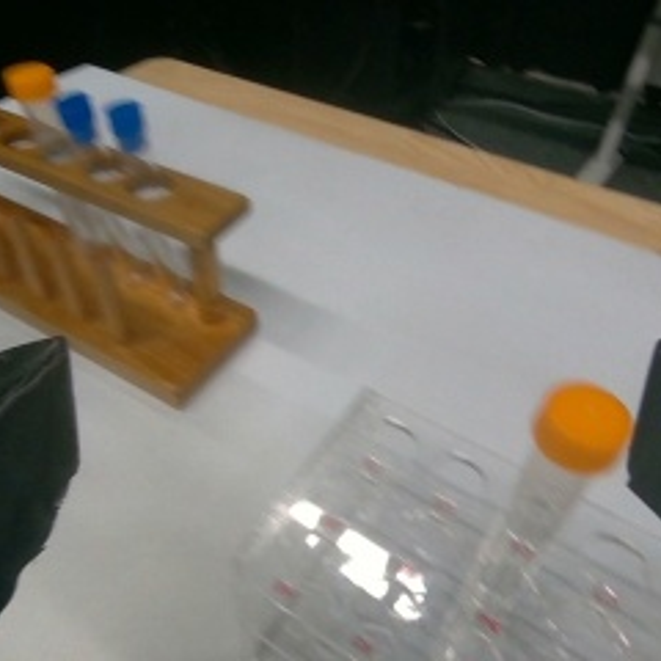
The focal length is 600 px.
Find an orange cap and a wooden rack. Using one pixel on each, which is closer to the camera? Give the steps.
Orange cap: at (585, 420), depth ≈ 14.1 cm
Wooden rack: at (144, 315), depth ≈ 32.0 cm
Depths: 14.1 < 32.0
Closer to the camera: orange cap
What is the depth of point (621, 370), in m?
0.311
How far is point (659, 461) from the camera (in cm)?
8.1
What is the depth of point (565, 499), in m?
0.156
